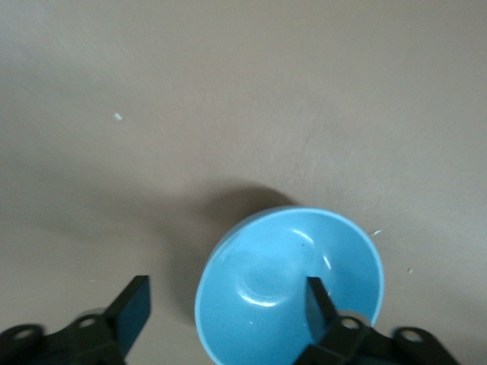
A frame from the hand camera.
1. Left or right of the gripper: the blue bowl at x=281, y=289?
right
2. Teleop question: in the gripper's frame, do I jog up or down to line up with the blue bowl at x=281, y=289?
down
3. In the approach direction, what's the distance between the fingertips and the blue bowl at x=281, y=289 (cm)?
7.1
